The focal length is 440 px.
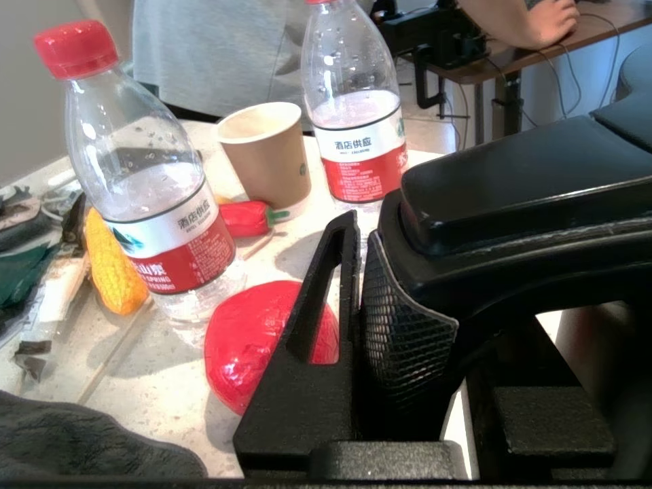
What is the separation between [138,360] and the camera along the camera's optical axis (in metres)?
0.355

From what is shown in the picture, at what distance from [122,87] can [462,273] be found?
0.239 meters

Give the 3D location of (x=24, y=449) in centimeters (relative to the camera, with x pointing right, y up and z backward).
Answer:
(-17.0, -11.7, -26.6)

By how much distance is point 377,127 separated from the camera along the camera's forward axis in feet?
0.998

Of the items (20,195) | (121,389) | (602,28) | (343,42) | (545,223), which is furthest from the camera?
(602,28)

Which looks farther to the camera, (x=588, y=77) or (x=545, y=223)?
(x=588, y=77)

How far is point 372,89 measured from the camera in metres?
0.294

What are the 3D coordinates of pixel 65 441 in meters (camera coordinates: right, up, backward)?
(-0.158, -0.121, -0.284)

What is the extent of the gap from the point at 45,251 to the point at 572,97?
1.618 metres

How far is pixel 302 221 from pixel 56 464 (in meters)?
0.263

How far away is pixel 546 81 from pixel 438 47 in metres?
0.858

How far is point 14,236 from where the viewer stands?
506 millimetres

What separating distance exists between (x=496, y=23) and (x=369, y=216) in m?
0.619

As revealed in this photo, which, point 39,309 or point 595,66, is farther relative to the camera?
point 595,66

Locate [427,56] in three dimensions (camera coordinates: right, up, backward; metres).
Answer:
(0.211, 0.387, -0.906)

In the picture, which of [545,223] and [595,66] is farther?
[595,66]

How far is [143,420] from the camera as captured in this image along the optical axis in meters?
0.309

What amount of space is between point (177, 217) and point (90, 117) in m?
0.070

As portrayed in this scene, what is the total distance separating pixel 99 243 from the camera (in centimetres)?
42.4

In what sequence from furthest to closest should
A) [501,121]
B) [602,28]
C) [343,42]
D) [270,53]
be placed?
[501,121], [602,28], [270,53], [343,42]

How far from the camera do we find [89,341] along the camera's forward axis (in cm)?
38.2

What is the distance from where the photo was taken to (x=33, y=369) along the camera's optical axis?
0.349 m

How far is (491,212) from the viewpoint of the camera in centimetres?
7.4
